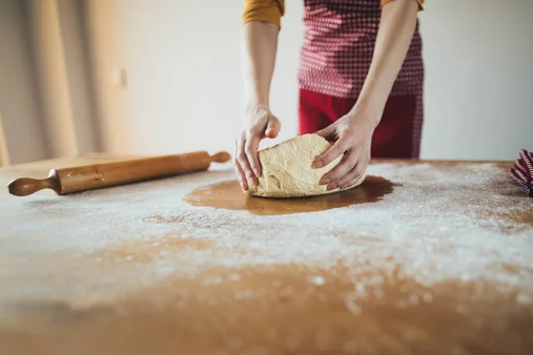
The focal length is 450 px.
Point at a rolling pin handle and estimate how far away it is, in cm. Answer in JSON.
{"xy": [32, 186], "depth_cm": 74.8}
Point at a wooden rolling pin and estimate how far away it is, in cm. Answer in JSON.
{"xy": [117, 172], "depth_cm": 86.1}
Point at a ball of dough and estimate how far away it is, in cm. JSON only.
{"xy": [294, 169], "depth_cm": 73.7}
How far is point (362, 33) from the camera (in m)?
1.041
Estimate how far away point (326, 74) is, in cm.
110.0
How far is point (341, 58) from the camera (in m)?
1.066
